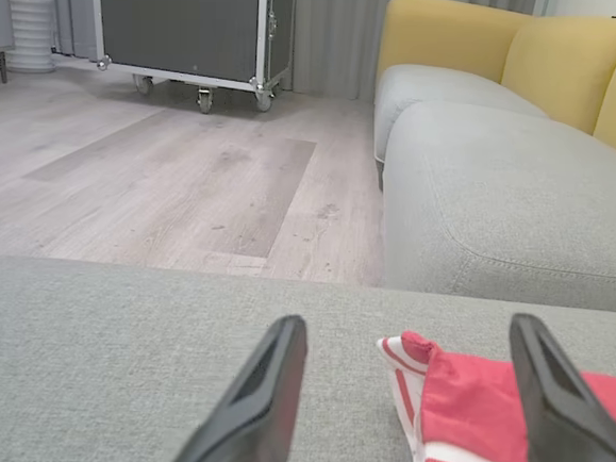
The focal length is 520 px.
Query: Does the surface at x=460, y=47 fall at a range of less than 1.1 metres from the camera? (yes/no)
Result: no
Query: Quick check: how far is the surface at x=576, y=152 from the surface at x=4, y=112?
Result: approx. 2.07 metres
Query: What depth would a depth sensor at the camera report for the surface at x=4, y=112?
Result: approx. 2.21 metres
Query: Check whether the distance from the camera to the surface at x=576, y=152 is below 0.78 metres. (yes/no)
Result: no
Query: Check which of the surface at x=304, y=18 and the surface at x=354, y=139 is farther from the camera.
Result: the surface at x=304, y=18
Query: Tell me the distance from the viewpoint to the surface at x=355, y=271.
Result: approx. 1.22 metres
